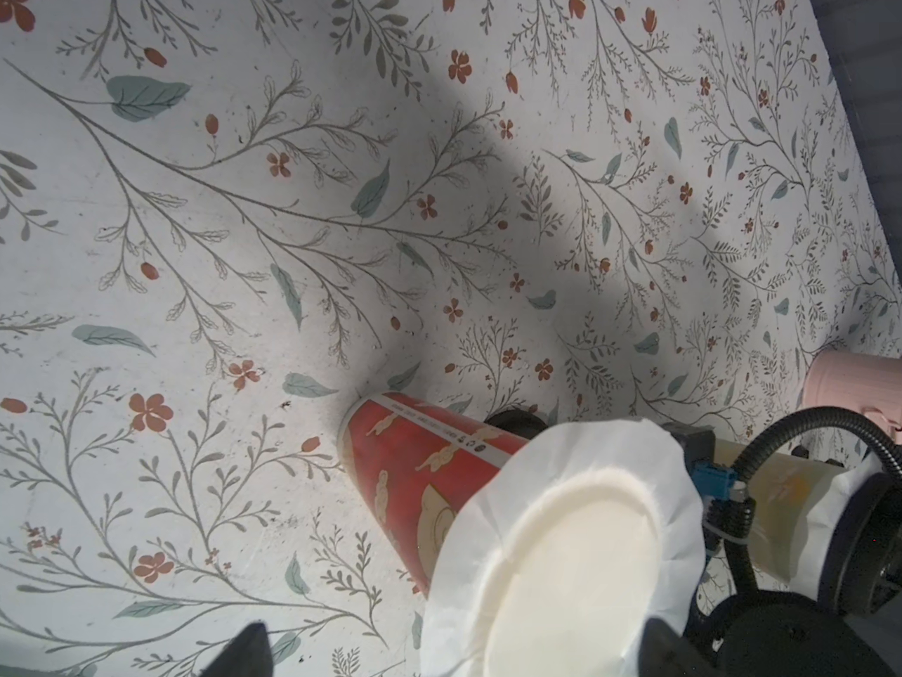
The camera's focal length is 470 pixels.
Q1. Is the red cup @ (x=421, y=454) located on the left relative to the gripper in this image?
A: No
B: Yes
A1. B

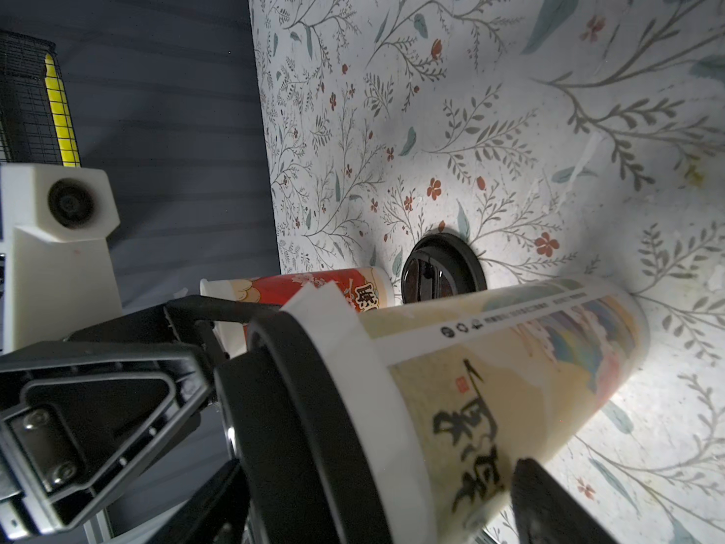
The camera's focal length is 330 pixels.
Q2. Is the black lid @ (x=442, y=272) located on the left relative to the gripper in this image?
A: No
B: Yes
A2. A

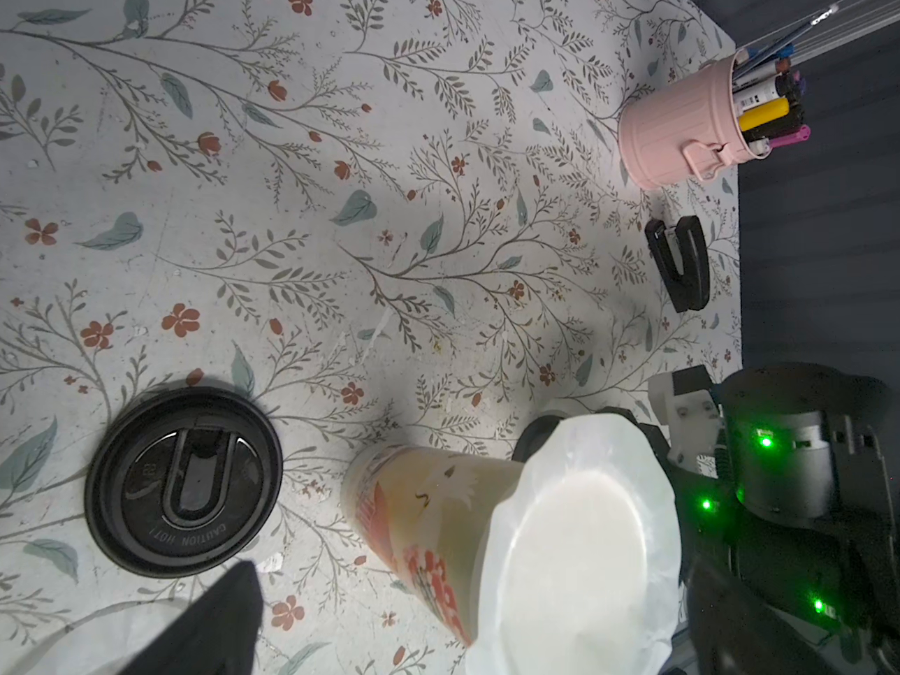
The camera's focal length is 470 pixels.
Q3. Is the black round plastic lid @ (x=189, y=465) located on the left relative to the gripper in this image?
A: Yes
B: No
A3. A

